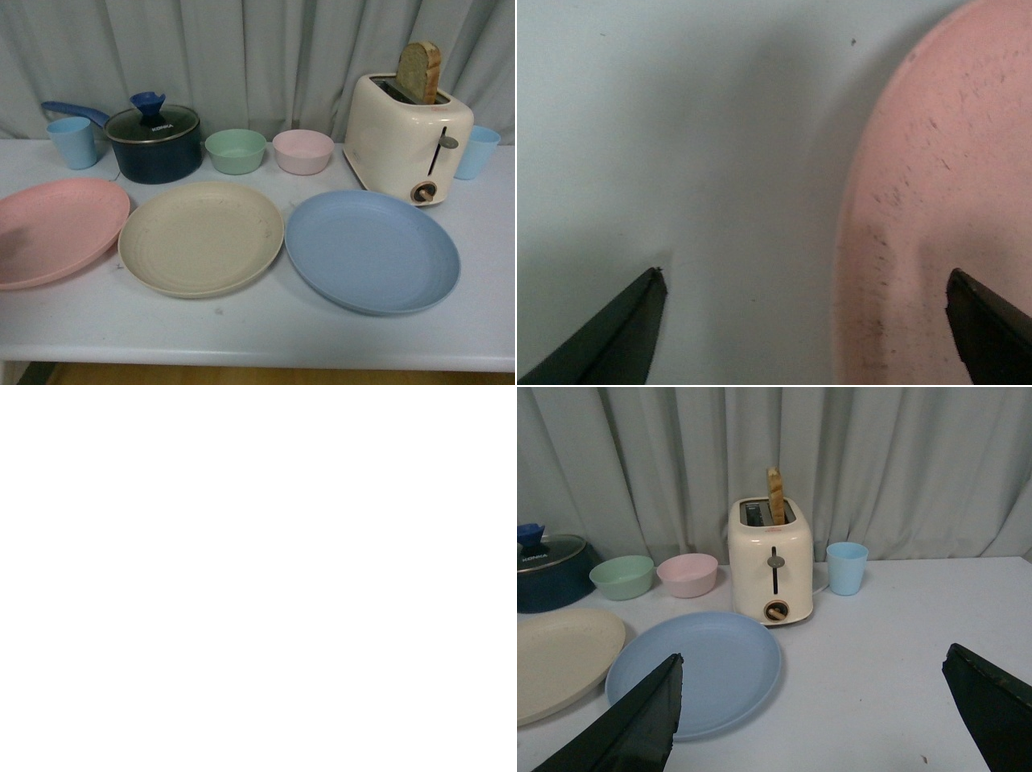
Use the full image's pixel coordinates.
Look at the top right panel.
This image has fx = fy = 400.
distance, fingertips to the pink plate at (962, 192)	6.4 centimeters.
